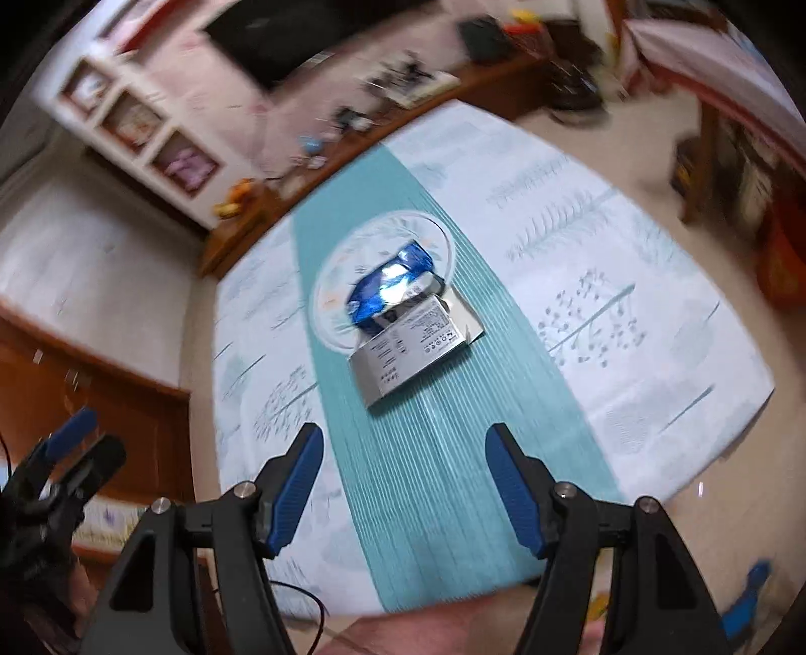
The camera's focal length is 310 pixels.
Figure out the length of the silver cardboard box. Answer in a sentence. -> It comes to about 107 millimeters.
camera to the blue wrapper distance pls
Tell me briefly. -> Roughly 293 millimeters.
How long is the blue wrapper from one end to the other? Tell me briefly. -> 97 millimeters end to end.
What is the distance between the camera and the silver cardboard box? Tell me briefly. -> Estimated at 274 millimeters.
